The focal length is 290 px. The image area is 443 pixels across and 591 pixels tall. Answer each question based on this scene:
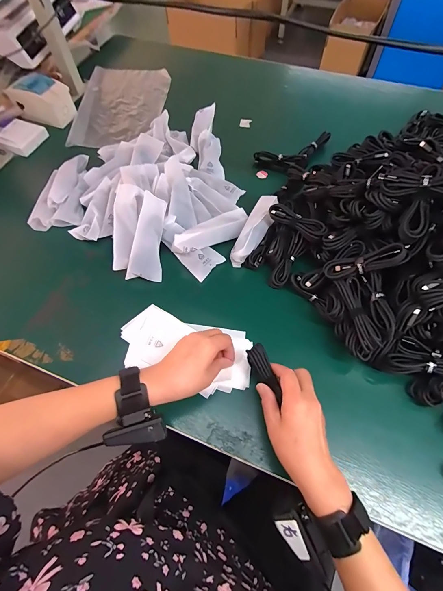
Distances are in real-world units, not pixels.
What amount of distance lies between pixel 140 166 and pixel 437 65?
2023mm

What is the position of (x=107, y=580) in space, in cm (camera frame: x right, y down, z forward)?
(-8.0, 20.0, 20.3)

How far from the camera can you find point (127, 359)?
0.425 metres

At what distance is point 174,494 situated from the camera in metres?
0.397

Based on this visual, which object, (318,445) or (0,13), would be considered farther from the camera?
(0,13)

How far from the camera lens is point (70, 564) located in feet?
0.680

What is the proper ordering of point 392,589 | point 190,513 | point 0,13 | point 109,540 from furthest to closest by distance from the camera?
1. point 0,13
2. point 190,513
3. point 392,589
4. point 109,540

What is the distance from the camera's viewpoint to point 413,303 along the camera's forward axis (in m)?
0.400

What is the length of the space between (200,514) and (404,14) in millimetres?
2321

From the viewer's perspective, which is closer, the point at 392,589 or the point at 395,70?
the point at 392,589

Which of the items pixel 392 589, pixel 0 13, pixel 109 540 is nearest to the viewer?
pixel 109 540

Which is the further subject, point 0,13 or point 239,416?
point 0,13

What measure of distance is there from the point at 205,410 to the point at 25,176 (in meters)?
0.683

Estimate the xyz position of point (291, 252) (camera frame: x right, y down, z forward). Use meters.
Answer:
(0.122, -0.075, 0.503)

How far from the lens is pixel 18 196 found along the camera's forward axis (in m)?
0.686

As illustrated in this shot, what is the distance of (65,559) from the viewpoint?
212 mm

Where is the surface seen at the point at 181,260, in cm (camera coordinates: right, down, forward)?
(-7.3, -6.3, 52.5)

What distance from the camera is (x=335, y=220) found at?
1.558ft

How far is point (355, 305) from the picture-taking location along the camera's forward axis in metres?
0.412

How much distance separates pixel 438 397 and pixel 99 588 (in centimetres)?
42.8

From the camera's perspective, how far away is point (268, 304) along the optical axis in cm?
51.0

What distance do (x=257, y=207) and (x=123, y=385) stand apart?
1.295 feet

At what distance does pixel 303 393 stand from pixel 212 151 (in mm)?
544
